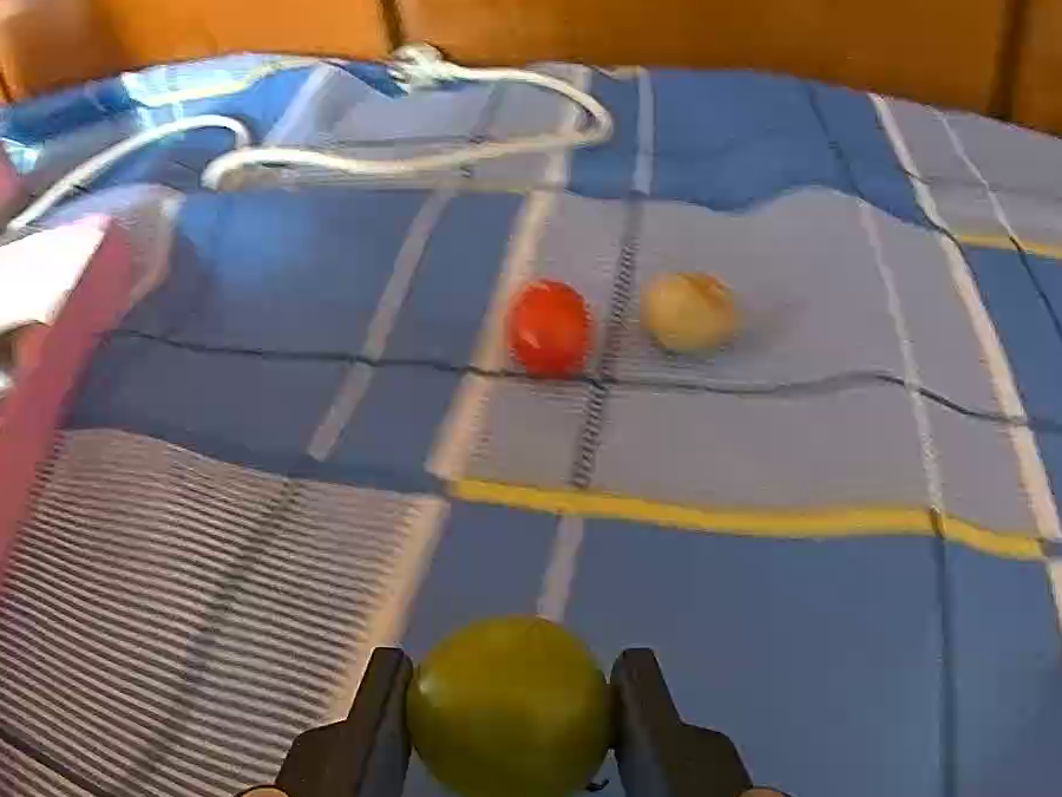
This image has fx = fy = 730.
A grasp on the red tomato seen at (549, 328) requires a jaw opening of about 25 millimetres.
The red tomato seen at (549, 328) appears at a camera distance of 206 millimetres.
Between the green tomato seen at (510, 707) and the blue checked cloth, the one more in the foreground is the green tomato.
